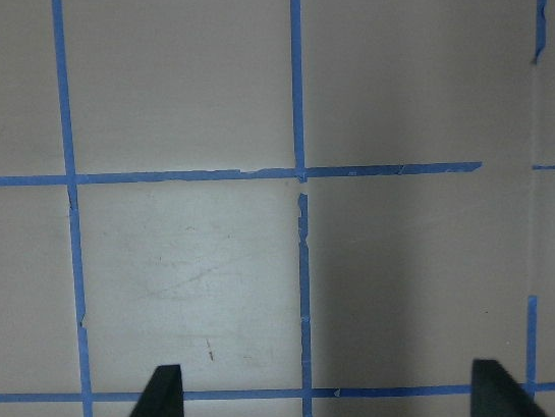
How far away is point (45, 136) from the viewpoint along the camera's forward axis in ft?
1.611

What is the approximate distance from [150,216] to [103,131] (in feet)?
0.324

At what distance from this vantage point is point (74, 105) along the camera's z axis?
48.5cm

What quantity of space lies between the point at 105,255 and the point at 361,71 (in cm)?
32.6

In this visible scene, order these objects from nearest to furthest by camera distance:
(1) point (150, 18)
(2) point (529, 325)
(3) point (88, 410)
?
(1) point (150, 18), (2) point (529, 325), (3) point (88, 410)

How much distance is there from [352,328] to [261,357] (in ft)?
0.342

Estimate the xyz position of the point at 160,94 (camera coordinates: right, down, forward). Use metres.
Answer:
(-0.117, -0.115, 0.480)

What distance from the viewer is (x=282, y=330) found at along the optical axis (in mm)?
516

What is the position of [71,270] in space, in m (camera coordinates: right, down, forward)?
(-0.218, 0.066, 0.514)

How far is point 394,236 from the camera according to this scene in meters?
0.494

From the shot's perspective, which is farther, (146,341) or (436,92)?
(146,341)

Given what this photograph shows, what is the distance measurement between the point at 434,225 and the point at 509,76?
0.166m

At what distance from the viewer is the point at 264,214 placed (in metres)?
0.496

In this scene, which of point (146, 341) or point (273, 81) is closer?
point (273, 81)

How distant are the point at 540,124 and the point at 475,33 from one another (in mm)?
114

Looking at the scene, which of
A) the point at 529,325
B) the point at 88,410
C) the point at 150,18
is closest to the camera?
the point at 150,18

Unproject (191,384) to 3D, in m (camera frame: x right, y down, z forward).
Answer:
(-0.094, 0.193, 0.529)

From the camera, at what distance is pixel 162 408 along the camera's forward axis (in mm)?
121

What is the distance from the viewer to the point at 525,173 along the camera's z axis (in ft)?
1.571

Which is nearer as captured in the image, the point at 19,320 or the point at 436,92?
the point at 436,92

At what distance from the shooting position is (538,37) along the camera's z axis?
17.98 inches

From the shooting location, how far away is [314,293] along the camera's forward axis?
50.8cm

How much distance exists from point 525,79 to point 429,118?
0.336 feet
